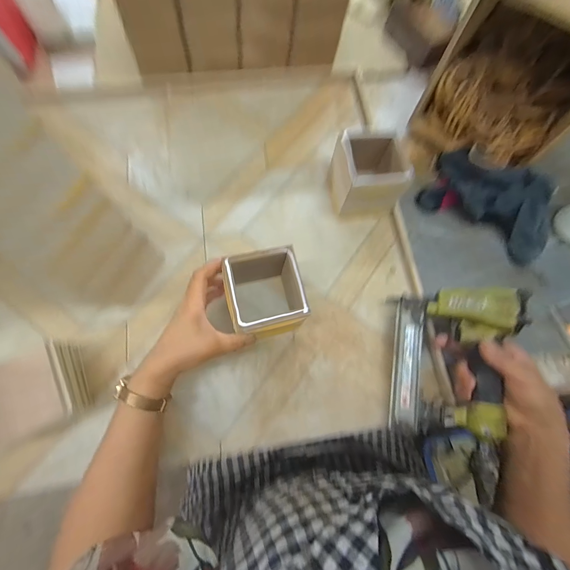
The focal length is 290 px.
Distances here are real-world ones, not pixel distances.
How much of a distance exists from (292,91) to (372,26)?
0.26 meters

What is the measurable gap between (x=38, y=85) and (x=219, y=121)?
32.8 cm

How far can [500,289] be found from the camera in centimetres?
34.2

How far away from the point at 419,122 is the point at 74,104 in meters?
0.60

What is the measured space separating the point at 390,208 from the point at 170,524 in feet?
1.58

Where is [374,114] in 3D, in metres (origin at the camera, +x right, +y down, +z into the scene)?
(0.160, -0.305, 0.515)

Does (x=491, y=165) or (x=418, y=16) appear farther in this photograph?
(x=418, y=16)

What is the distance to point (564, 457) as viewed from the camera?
30.6 cm

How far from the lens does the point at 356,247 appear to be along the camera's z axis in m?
0.45

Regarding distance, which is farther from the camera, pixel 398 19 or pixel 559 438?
pixel 398 19

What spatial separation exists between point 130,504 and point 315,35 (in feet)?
2.25

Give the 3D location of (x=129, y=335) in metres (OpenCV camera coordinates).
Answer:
(-0.213, 0.070, 0.394)

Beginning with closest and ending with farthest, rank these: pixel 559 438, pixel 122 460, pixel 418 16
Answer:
pixel 122 460 < pixel 559 438 < pixel 418 16

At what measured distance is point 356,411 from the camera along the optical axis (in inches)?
15.07

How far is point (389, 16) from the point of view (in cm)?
56.5

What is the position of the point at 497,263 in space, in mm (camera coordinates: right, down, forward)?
(330, -33, 448)

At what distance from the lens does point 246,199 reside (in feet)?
1.53

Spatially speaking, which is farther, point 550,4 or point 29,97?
point 29,97

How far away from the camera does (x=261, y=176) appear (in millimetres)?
477

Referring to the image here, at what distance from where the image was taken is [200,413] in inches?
14.63

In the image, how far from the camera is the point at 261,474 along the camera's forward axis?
41.1 cm

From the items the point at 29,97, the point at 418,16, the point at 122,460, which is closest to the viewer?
the point at 122,460

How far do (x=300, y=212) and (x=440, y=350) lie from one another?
287 millimetres
